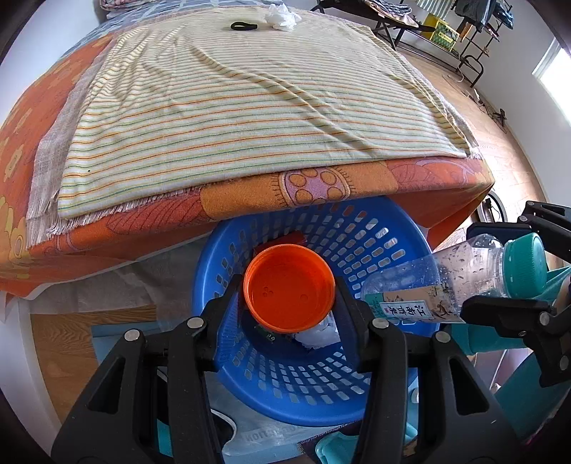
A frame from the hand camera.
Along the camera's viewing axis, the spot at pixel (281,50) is 22.3 cm out.
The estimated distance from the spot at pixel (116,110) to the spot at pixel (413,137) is 31.8 cm.
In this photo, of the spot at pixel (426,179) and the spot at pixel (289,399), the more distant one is the spot at pixel (426,179).
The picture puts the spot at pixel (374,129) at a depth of 19.2 cm.
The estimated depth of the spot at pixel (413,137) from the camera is 20.6 cm.
